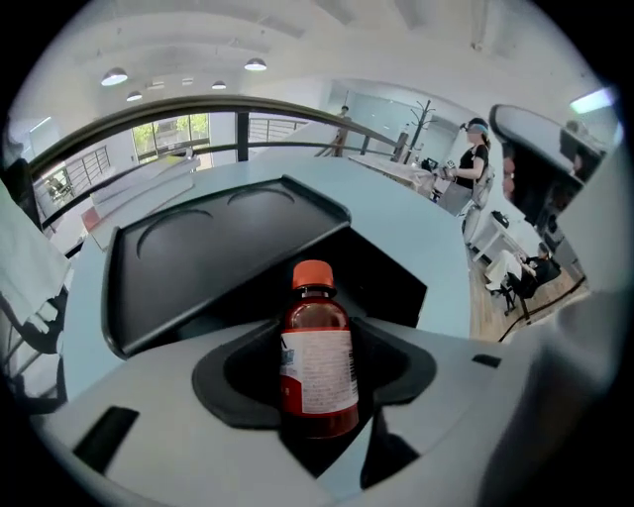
Locate a small bottle with one point.
<318, 366>
What's the z-distance of pixel <295, 330> from the camera?
Around 7.6 cm
